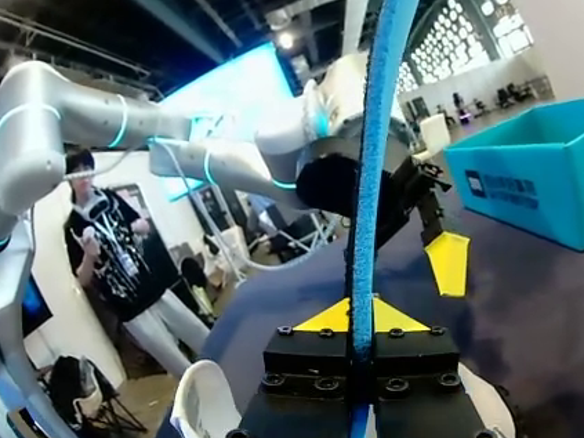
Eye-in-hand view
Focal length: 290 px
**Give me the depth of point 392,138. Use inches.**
11 inches

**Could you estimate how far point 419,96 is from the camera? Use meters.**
6.53 meters

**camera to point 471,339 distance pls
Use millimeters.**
243 millimeters

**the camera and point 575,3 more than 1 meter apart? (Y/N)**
Y

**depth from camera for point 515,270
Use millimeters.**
287 millimeters

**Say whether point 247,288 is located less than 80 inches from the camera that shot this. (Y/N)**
Y

